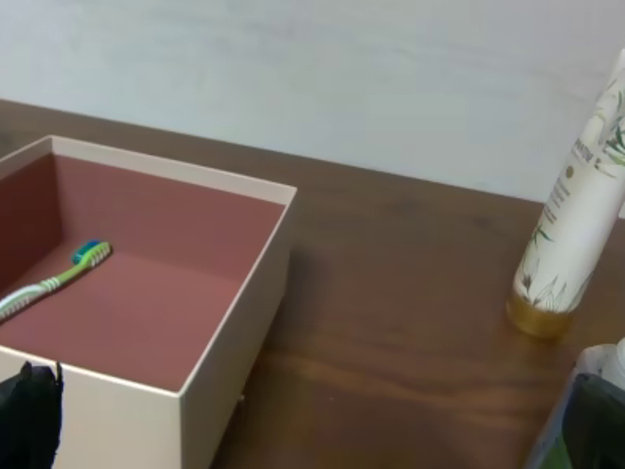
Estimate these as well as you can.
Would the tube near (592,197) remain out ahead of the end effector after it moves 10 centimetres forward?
Yep
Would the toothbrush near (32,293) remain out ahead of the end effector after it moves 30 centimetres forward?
Nope
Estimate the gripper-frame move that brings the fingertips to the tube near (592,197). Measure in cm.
right: 18, down: 5 and forward: 23
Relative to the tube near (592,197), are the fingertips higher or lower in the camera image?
Lower
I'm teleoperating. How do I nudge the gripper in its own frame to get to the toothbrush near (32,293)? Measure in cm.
left: 19, down: 12 and forward: 22
